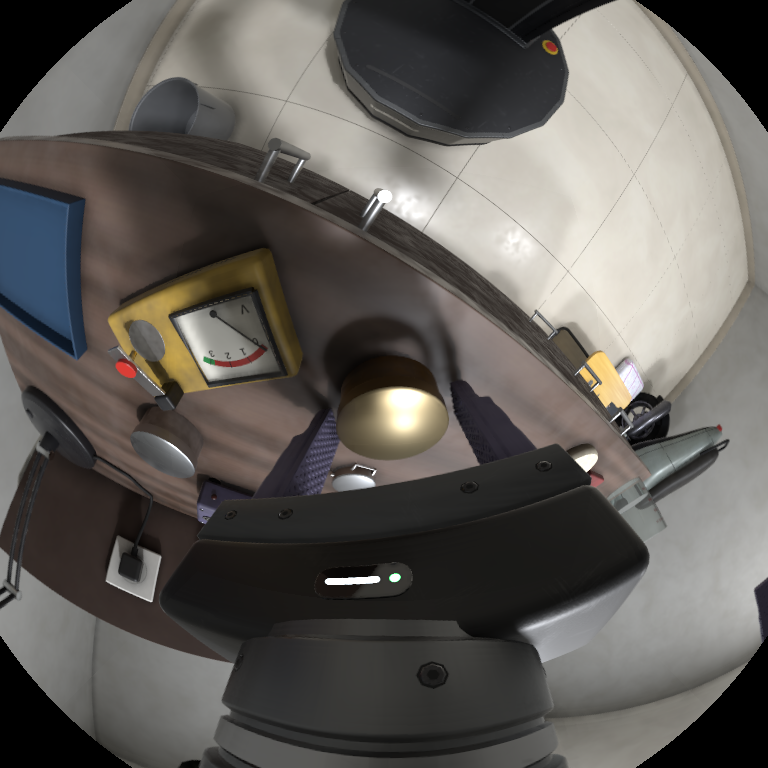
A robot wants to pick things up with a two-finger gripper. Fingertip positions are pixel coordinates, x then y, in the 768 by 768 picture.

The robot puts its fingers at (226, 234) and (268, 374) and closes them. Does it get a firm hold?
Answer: No

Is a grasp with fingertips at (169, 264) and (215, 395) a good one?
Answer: Yes

